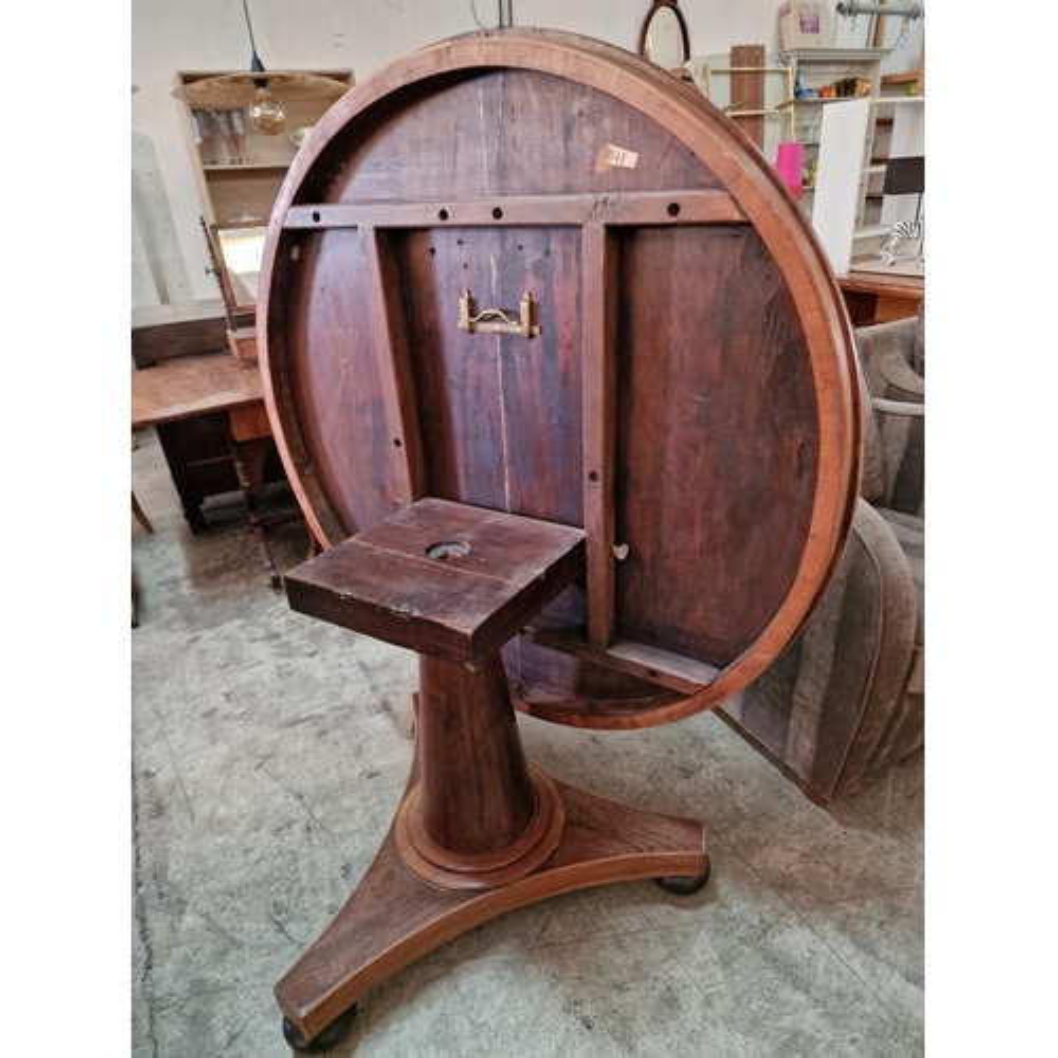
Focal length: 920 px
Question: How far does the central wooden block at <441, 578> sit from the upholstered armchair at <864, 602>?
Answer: The distance is about 2.7 ft.

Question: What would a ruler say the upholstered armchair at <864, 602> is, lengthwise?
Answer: It's about 3.1 ft long.

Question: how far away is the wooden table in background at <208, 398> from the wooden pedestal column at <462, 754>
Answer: It comes to 5.1 ft.

